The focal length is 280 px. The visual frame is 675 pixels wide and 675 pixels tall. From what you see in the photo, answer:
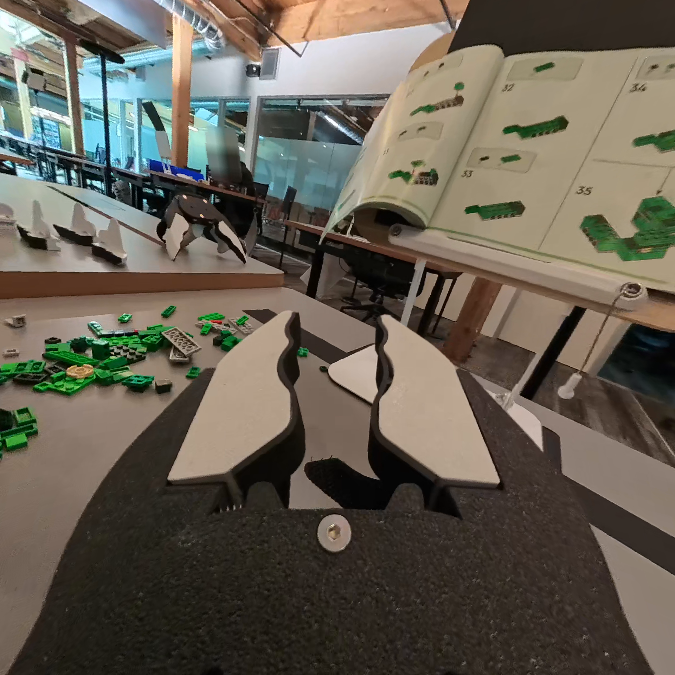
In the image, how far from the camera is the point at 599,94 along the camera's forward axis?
0.754 ft

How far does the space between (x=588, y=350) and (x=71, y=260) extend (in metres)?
3.872

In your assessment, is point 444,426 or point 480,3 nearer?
point 444,426

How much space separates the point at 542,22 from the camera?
10.05 inches

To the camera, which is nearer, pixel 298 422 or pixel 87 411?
pixel 298 422

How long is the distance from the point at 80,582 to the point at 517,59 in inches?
16.59

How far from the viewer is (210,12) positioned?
12.240 ft

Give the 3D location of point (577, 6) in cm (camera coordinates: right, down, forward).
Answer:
(20.7, -28.5, 24.3)

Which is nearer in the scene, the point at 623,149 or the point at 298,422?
the point at 298,422

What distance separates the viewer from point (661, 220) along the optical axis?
204 mm

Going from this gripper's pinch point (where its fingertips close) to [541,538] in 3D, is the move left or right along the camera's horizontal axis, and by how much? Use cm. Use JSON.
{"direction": "right", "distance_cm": 3.8}

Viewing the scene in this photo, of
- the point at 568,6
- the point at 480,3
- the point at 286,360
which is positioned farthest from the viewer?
the point at 480,3

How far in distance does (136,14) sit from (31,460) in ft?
19.166

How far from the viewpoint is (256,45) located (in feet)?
14.735

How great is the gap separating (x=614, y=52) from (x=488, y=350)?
2987 mm

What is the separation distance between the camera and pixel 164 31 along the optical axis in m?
3.818

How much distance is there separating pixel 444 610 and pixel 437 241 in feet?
0.897

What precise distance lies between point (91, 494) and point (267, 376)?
5.68 inches

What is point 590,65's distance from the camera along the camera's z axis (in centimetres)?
23.5

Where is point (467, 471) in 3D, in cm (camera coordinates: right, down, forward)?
(2.9, 3.0, 6.4)

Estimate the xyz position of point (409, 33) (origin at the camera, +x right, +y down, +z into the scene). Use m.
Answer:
(0.845, -3.573, 3.329)

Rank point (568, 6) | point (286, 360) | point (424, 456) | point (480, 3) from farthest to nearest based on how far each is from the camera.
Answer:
point (480, 3) → point (568, 6) → point (286, 360) → point (424, 456)

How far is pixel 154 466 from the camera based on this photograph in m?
0.064

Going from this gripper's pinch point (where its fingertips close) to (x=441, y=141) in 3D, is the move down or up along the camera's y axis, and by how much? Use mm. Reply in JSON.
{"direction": "up", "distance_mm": 167}

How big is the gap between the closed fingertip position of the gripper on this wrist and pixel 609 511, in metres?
0.284

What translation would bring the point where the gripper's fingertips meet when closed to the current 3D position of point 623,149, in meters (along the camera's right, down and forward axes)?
(0.221, -0.136, 0.075)

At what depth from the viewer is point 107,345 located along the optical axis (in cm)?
25.2
